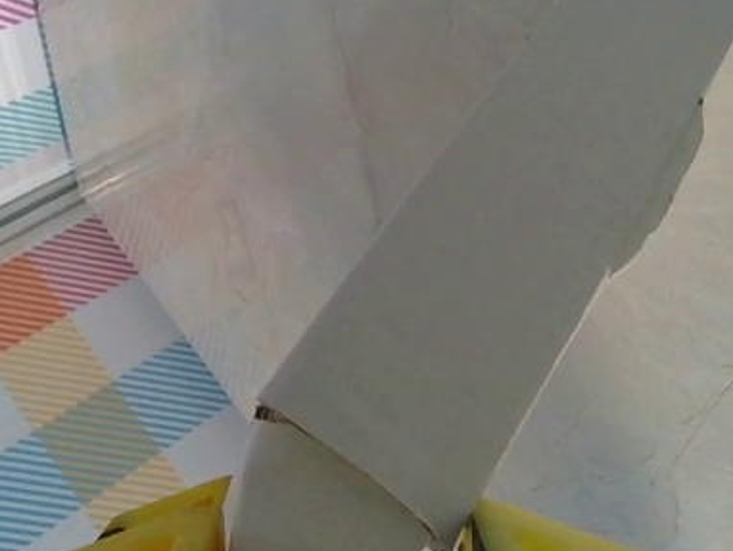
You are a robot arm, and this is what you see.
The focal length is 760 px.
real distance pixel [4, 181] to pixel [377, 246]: 737mm
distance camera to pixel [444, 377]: 90mm
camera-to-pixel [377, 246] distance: 95mm
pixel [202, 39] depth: 352mm
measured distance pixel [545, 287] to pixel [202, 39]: 297mm
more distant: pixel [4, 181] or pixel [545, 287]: pixel [4, 181]
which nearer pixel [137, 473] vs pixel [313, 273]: pixel [313, 273]
